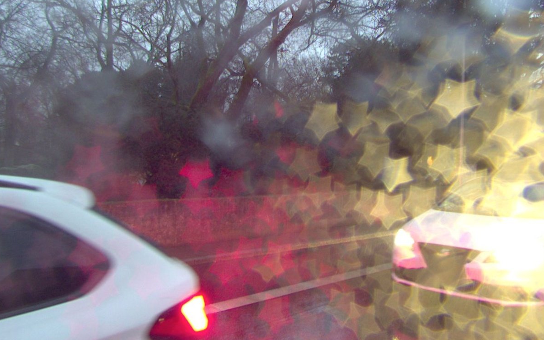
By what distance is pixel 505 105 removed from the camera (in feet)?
63.2

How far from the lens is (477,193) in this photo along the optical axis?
23.7ft

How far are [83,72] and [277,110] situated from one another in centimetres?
1558

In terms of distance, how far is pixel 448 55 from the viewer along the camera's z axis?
19.8m

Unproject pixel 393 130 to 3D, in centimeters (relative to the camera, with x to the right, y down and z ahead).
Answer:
(389, -122, 1492)

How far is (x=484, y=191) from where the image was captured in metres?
7.15

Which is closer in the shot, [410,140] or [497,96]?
[410,140]

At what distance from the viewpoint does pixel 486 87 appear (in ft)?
71.1

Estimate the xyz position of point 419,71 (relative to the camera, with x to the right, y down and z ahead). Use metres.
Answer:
(5.10, -3.29, 16.13)

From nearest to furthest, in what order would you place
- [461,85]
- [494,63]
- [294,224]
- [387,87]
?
[294,224], [387,87], [461,85], [494,63]

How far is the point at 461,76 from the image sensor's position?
59.6ft

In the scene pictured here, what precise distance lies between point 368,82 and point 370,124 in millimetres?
1357

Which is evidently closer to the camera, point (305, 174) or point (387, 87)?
point (305, 174)

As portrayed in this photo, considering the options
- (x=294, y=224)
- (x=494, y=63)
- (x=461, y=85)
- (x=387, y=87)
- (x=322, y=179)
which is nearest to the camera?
(x=294, y=224)

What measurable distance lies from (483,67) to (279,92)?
31.1 feet

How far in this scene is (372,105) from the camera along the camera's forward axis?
52.2 feet

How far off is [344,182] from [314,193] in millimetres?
2910

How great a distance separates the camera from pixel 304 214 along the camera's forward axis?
397 inches

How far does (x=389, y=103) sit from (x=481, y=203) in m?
9.52

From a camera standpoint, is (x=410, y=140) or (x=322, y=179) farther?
(x=410, y=140)

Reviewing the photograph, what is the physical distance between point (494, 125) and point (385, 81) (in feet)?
23.5

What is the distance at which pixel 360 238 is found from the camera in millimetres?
9854

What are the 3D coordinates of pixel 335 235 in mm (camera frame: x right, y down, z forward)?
(1335, 1325, 9722)
